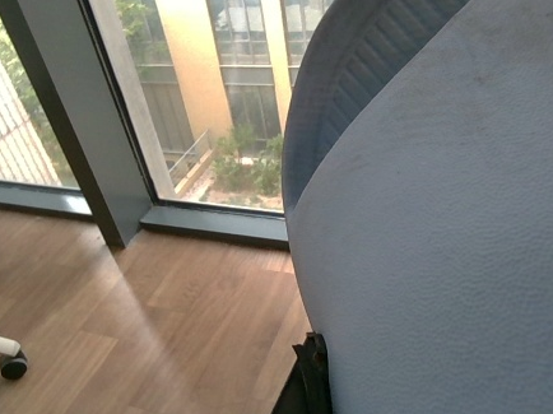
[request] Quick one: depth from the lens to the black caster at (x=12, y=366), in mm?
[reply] 948 millimetres
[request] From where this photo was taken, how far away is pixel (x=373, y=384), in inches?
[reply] 3 inches
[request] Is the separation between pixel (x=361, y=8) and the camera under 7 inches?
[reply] Yes
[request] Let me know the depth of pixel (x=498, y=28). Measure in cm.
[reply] 9 centimetres
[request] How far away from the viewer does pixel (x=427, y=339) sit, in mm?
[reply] 66 millimetres
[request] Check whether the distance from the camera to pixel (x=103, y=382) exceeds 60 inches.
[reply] No
